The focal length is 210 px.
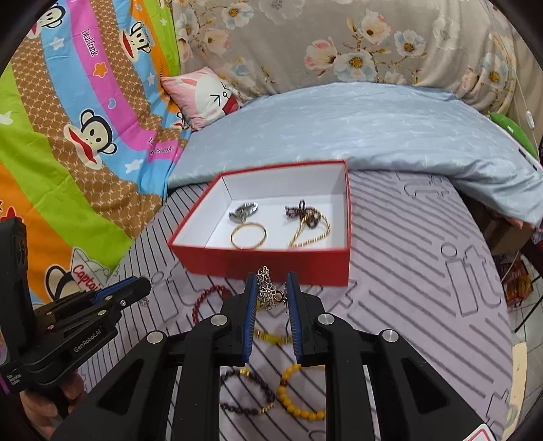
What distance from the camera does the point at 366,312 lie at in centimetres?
19.4

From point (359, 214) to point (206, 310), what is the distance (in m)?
0.256

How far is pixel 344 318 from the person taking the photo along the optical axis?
0.198 metres

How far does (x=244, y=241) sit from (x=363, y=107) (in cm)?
64.0

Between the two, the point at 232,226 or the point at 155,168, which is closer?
the point at 232,226

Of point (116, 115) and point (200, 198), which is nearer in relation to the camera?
point (200, 198)

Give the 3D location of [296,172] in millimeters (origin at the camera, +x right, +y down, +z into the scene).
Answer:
(40, -93, 339)

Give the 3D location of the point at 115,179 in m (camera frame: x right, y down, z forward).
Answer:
(-0.446, -0.137, 0.461)

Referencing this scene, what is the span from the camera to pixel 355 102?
0.645 metres

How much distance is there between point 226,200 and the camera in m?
0.401

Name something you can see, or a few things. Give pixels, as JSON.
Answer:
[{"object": "orange bead bracelet", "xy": [298, 394]}, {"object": "matching silver flower earring", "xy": [266, 288]}, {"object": "dark bead bracelet", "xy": [245, 394]}, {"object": "red bead bracelet", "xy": [206, 299]}]

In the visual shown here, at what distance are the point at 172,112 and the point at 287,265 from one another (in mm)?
939

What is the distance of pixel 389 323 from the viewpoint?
0.177 metres

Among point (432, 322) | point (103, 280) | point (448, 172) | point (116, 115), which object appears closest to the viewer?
point (432, 322)

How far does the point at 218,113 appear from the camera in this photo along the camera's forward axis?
0.906 m

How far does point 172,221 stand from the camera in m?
0.421

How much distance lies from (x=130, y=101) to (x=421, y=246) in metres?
0.937

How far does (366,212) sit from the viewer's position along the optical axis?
0.297 m
